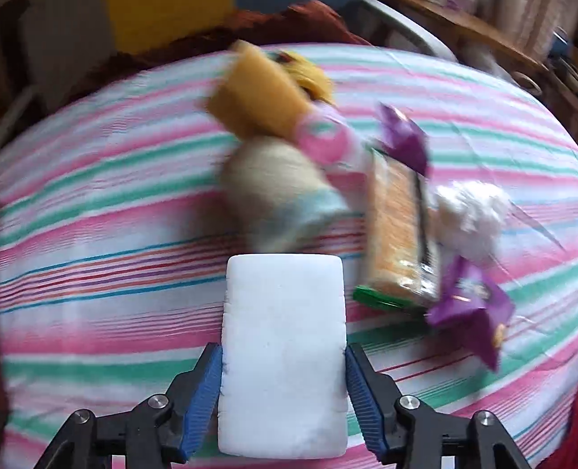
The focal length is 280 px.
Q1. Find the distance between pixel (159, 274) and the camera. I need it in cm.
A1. 16.4

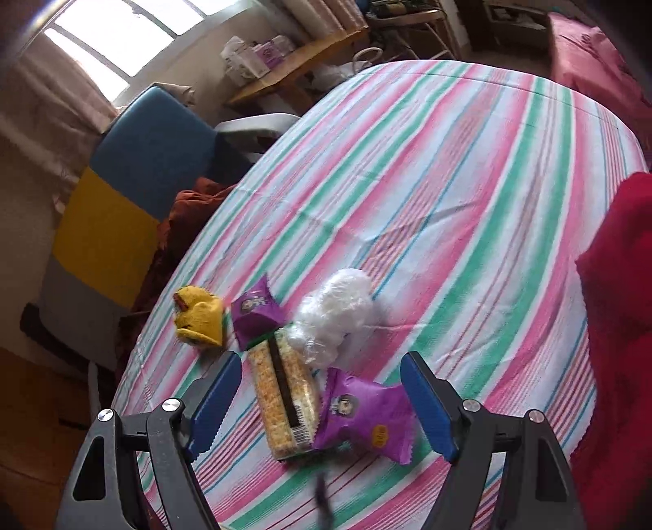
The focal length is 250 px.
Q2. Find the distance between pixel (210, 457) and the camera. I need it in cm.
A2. 20.1

